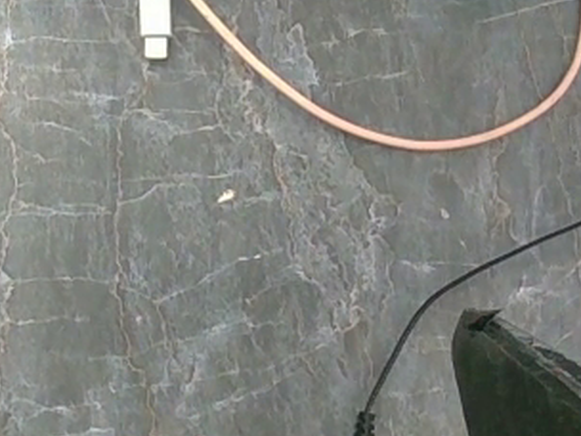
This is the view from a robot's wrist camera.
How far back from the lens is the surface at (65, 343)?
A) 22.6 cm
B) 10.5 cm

A

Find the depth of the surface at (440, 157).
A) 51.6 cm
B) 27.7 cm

B

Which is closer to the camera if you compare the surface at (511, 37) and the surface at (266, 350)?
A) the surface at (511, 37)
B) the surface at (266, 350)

B

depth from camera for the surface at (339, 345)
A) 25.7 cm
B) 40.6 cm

A

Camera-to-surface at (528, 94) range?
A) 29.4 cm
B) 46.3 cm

A

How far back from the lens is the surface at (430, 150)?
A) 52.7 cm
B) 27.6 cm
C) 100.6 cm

B

